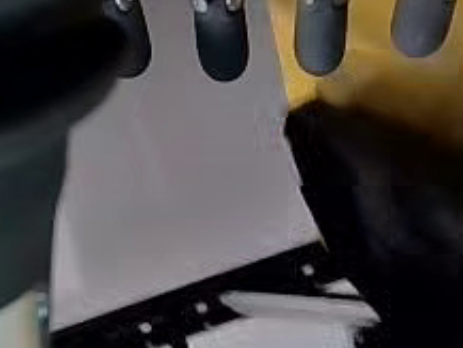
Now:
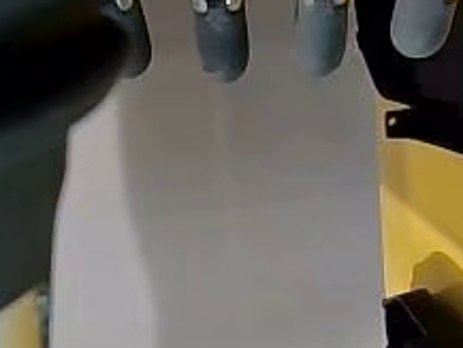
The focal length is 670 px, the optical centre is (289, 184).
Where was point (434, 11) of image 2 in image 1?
on the gripper
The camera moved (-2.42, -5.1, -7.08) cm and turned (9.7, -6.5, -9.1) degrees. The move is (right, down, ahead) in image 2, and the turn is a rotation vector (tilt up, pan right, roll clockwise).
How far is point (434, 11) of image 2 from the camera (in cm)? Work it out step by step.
Match in image 1: it moves with the camera, so can't triangulate
Estimated depth ~ 16.0 cm
